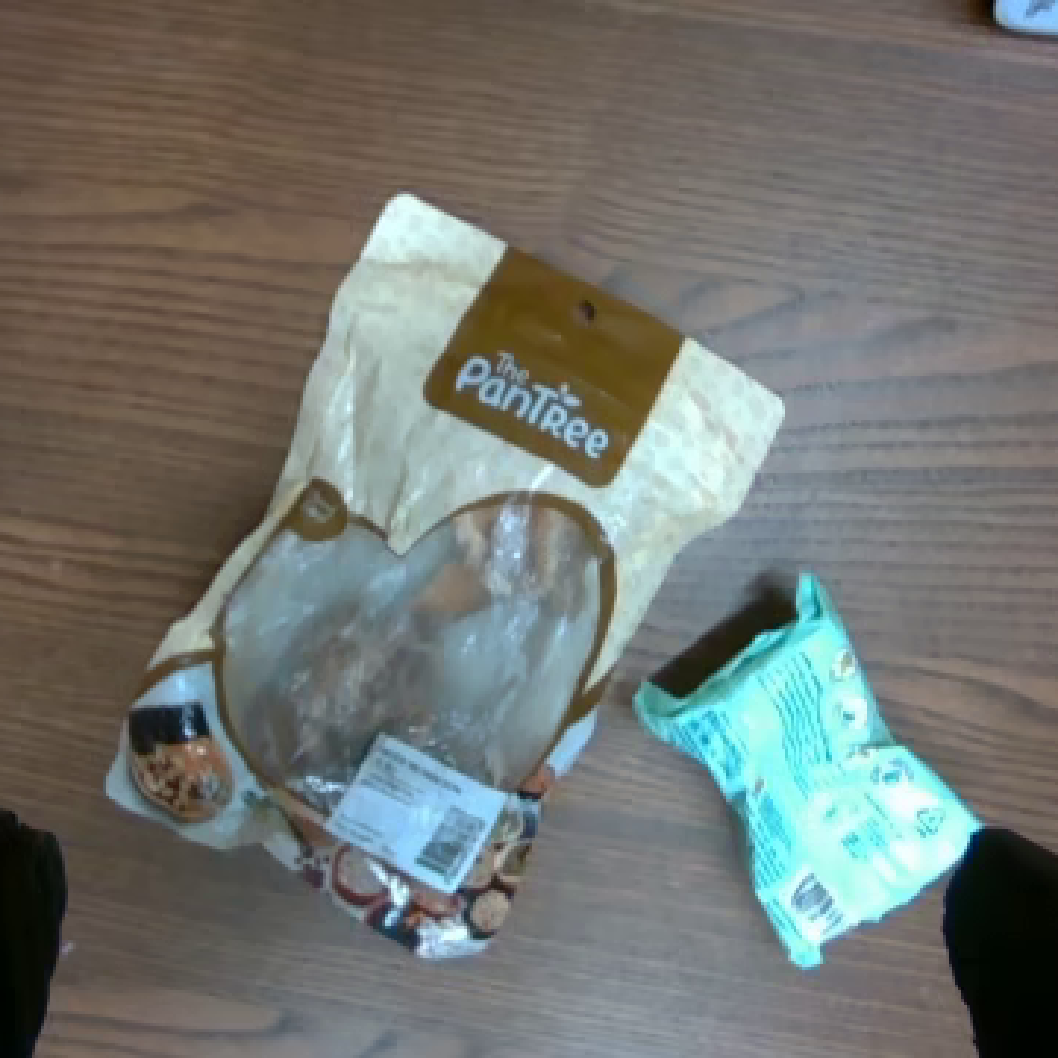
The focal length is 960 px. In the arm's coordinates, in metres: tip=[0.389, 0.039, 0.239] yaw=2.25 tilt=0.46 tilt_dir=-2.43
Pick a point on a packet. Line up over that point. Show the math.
Packet: at (533, 439)
Spot straight below the gripper: (501, 636)
Gap right in the image ≈ 0.010 m
Gap up in the image ≈ 0.064 m
Image right, in the arm's axes = (cos(yaw), sin(yaw)) = (cos(2.25), sin(2.25)) = (-0.628, 0.778)
Image up, in the arm's axes = (-sin(yaw), cos(yaw)) = (-0.778, -0.628)
Move = gap right × image right + gap up × image up = 0.010 × (-0.628, 0.778) + 0.064 × (-0.778, -0.628) = (-0.056, -0.032) m
Target = tip + move = (0.389, 0.039) + (-0.056, -0.032) = (0.333, 0.007) m
Distance to move = √((-0.056)² + (-0.032)²) = 0.064 m
Lined up before moving (within 0.02 m)? 0.064 ≥ 0.02, so no
